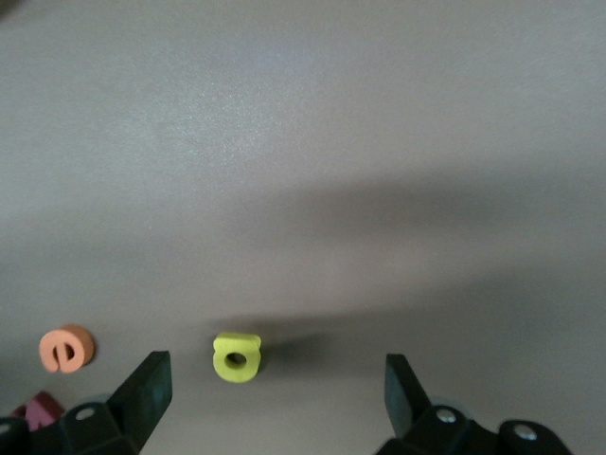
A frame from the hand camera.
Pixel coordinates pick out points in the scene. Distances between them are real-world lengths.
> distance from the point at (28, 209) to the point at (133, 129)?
Approximately 73 millimetres.
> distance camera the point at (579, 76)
165 millimetres from the camera.
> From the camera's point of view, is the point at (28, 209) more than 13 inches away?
no
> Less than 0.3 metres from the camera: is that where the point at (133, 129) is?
yes
